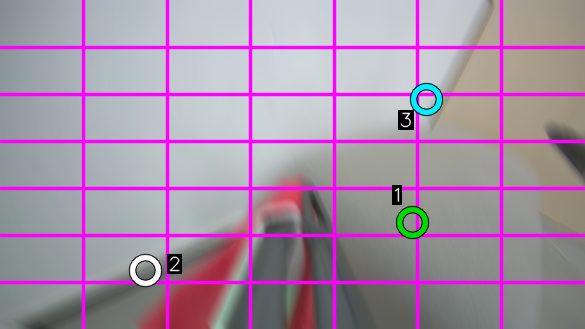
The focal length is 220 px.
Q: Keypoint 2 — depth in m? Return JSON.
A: {"estimate_m": 0.539}
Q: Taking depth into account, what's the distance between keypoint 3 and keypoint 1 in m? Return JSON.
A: {"estimate_m": 1.125}
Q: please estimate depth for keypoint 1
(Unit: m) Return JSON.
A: {"estimate_m": 0.448}
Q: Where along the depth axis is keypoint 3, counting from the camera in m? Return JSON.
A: {"estimate_m": 1.281}
